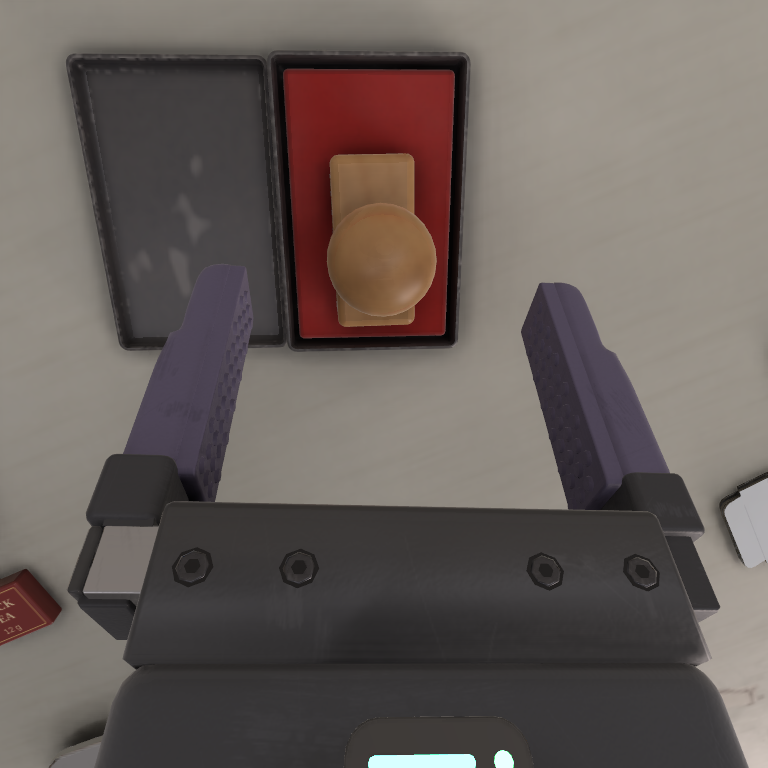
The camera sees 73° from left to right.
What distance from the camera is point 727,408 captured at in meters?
0.260

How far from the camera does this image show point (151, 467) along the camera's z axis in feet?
0.263

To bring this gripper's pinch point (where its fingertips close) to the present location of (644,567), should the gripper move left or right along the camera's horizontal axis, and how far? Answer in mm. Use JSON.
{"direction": "right", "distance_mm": 32}

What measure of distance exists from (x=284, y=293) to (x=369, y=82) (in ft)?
0.274

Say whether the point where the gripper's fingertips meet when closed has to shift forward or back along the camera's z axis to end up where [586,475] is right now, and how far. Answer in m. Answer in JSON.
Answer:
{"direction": "back", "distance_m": 0.032}

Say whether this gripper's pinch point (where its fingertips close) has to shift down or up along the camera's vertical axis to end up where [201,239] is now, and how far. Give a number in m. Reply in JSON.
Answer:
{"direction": "up", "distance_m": 0.039}

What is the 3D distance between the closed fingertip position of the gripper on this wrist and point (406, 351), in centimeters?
11.1

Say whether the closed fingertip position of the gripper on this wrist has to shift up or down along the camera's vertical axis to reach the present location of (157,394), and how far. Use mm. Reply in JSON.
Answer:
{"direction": "down", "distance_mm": 23}

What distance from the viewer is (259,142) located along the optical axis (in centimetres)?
20.2

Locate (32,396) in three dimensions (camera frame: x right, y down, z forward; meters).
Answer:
(-0.159, 0.006, 0.236)

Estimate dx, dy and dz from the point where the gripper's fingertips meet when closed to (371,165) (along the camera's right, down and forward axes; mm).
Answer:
(-7, -56, 53)

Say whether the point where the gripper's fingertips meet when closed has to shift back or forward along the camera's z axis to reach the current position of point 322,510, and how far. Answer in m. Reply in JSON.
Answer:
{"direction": "back", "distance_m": 0.059}

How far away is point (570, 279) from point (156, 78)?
185 mm

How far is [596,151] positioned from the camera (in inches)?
8.42

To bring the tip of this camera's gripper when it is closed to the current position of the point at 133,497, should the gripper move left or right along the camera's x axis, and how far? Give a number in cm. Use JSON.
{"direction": "left", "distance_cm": 3.9}

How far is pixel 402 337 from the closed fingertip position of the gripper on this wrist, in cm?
10.3

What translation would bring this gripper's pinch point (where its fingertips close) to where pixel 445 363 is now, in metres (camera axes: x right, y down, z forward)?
(0.027, 0.011, 0.114)

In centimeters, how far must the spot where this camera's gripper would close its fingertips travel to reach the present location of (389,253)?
1.5

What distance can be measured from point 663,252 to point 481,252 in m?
0.082

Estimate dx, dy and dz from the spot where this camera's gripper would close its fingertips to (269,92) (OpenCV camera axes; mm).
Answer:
(-43, -83, 57)
